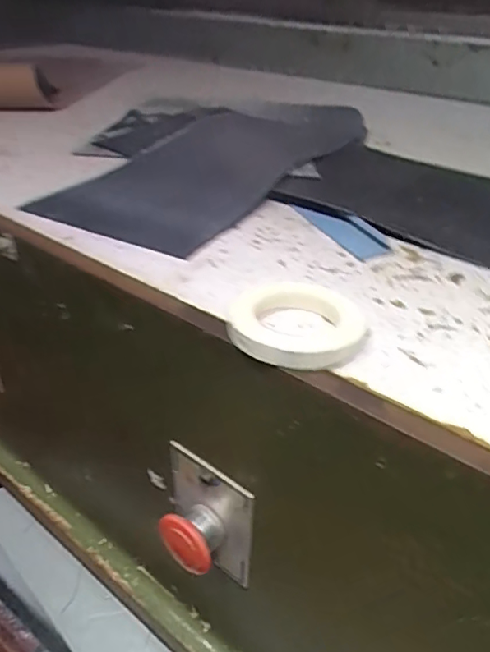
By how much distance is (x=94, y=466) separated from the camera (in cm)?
41.5

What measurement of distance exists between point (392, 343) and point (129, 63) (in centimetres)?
76.8

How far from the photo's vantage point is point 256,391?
0.252 meters

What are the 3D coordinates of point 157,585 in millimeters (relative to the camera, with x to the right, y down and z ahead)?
(-71, 210, 424)

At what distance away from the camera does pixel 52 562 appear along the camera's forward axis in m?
0.476

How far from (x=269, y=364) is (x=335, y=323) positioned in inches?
1.53

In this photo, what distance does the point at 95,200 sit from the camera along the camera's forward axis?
0.367 m

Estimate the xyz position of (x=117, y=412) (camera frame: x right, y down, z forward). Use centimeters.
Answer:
(-8.4, 5.7, 34.6)

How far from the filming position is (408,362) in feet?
0.762

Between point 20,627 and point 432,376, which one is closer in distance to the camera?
point 432,376

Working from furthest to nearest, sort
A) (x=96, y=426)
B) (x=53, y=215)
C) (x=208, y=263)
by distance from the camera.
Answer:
1. (x=96, y=426)
2. (x=53, y=215)
3. (x=208, y=263)

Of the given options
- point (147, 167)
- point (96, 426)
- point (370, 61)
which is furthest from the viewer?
point (370, 61)

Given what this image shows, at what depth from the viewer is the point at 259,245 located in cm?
32.5

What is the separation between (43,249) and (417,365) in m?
0.226

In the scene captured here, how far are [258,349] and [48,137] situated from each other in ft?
1.354

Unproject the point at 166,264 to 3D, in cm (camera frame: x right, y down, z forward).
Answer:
(-4.5, -3.5, 30.3)

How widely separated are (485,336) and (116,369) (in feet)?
0.669

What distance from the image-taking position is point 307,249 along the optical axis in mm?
322

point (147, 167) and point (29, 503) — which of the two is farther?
point (29, 503)

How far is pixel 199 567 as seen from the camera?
0.305 meters

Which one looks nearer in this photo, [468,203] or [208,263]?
[208,263]

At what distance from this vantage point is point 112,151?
1.505ft

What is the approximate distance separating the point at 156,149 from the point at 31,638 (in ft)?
1.431
